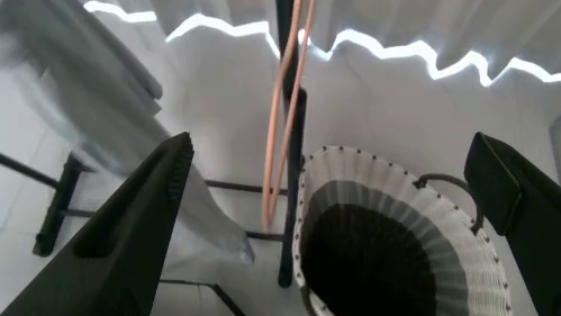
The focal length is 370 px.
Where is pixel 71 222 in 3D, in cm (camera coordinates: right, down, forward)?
(-63.7, 19.6, 114.8)

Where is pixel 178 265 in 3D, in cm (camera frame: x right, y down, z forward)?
(-30.1, 31.9, 109.8)

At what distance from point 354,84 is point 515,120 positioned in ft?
1.90

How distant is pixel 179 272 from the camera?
1.09 metres

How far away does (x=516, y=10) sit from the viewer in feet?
3.48

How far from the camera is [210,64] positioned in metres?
1.33

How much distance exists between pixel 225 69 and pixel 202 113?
188 mm

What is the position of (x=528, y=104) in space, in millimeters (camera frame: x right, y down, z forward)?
(890, -193, 1239)

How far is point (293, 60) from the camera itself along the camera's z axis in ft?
1.29

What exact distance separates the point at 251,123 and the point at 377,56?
526 millimetres

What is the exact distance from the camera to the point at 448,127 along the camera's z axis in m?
1.23

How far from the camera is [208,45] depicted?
1356mm

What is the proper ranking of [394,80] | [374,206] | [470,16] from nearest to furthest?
[374,206] → [470,16] → [394,80]

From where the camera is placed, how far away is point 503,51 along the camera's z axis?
121.4 centimetres

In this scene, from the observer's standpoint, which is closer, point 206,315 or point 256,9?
point 206,315

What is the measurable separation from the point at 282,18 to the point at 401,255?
2.707 ft

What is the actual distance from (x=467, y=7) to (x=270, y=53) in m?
0.67

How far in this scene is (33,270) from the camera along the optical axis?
1.09m

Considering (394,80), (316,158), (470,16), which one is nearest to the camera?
(316,158)

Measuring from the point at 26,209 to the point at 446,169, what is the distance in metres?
1.34

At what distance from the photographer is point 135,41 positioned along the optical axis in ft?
4.49

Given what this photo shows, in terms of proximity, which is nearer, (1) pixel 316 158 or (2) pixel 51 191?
(1) pixel 316 158

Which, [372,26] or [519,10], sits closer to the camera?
[519,10]
